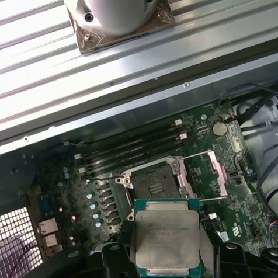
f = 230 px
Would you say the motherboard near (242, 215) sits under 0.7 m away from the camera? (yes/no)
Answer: Yes
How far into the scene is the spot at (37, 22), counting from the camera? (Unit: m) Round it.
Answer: 0.39 m
